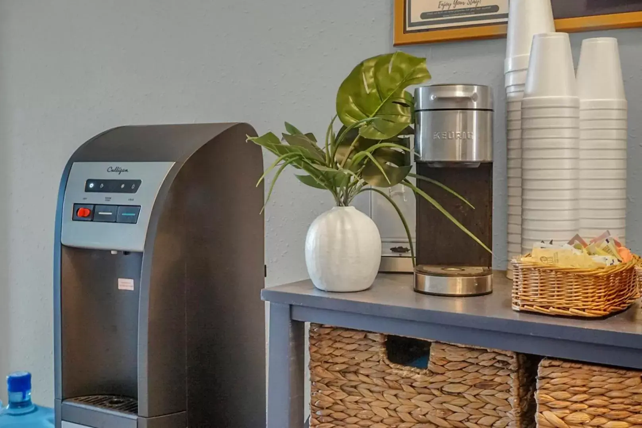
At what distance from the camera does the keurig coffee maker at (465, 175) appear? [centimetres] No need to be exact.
152 cm

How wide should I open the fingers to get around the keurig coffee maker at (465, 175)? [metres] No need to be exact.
0.11 m

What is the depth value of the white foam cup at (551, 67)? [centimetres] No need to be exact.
148 cm

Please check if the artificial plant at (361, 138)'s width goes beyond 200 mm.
yes

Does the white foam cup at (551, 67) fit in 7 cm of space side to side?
no

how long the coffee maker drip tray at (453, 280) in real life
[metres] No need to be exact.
0.11 m

